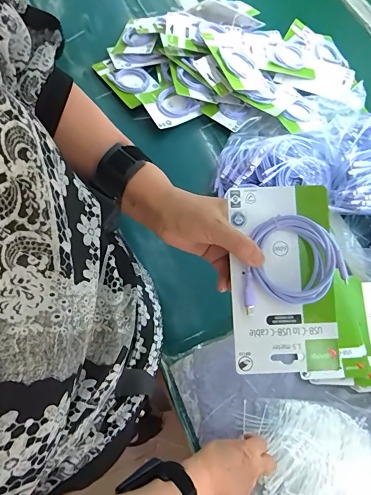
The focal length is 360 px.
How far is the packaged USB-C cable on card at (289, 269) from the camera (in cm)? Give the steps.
Edges: (293, 186), (306, 379)
Real span ≈ 18.6 cm
Span in the image = √((306 − 293)² + (379 − 186)²) = 193 px
Distance from the camera = focal length × real span / span in the image = 360 × 18.6 / 193 = 34.7 cm
